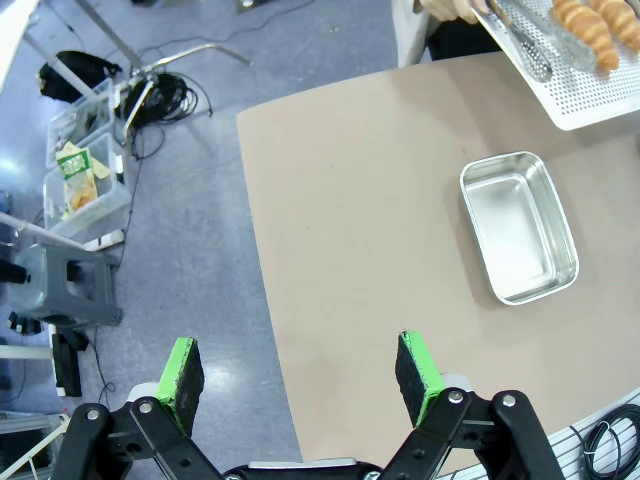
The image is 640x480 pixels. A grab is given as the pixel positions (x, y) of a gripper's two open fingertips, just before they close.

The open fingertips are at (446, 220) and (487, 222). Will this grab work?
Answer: Yes

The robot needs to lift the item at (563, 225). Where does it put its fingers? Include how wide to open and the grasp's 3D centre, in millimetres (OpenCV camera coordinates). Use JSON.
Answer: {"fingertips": [[540, 226], [567, 212]], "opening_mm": 52, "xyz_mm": [323, -35, 428]}

